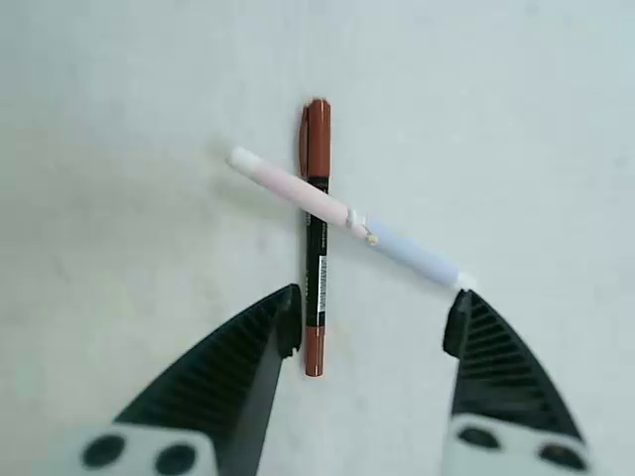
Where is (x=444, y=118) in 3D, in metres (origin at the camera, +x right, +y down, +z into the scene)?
(0.065, -0.067, 0.252)

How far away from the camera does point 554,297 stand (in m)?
0.25

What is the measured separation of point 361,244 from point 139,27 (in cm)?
16.0

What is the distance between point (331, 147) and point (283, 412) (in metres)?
0.14

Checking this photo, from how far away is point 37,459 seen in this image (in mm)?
218

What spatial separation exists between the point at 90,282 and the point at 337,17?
0.625 ft

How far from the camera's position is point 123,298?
22.5 centimetres

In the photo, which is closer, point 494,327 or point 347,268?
point 494,327

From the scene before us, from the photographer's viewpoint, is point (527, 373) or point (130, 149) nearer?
point (527, 373)

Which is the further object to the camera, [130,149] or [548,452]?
[130,149]

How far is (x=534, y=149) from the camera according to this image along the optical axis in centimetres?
25.7

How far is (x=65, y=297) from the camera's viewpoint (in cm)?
22.1

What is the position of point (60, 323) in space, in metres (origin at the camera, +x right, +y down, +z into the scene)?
(-0.131, 0.042, 0.220)

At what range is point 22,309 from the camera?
0.22 metres

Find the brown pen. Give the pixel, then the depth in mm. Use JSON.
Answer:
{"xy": [317, 278], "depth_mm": 233}

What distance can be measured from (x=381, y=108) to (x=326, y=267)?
0.304 ft

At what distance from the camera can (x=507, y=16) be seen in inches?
10.30

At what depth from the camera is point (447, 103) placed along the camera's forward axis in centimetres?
25.3
